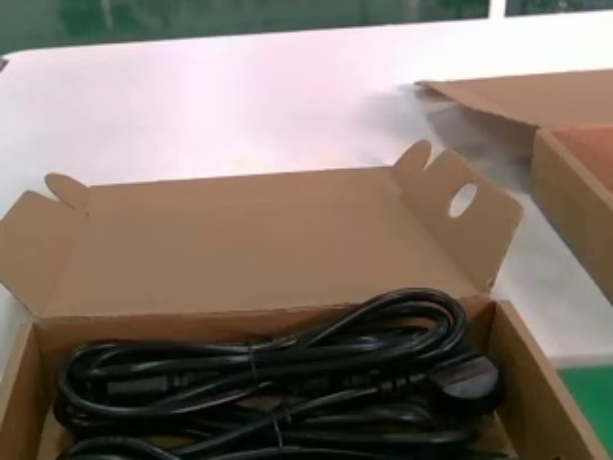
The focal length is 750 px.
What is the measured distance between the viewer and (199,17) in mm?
2991

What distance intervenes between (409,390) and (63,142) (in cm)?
40.0

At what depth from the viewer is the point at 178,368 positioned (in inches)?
13.94

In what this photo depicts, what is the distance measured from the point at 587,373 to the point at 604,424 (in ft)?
0.105

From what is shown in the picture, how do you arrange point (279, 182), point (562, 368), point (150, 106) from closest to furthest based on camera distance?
point (562, 368)
point (279, 182)
point (150, 106)

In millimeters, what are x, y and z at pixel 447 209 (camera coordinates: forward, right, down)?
(462, 82, -13)

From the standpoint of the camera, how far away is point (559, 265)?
1.558 ft

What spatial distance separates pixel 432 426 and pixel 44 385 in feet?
0.621

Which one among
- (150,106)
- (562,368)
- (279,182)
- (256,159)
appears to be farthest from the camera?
(150,106)

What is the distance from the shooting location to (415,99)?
68.0 centimetres

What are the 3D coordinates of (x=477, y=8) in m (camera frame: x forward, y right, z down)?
(2.950, 0.655, -0.861)

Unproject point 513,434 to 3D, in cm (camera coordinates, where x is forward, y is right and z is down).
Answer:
(36.0, 9.2, 9.2)

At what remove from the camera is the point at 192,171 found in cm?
57.6

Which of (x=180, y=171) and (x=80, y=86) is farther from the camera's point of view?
(x=80, y=86)

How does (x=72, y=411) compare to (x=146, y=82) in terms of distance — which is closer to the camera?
(x=72, y=411)

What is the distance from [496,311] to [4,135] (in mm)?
458

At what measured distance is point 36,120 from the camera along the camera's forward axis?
0.661 m

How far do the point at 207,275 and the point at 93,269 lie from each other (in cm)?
6.9

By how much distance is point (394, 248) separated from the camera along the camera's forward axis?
17.65 inches

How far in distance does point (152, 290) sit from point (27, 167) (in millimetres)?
247

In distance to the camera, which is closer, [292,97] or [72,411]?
[72,411]

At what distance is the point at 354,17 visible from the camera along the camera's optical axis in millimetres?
3013

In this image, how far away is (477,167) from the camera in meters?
0.577
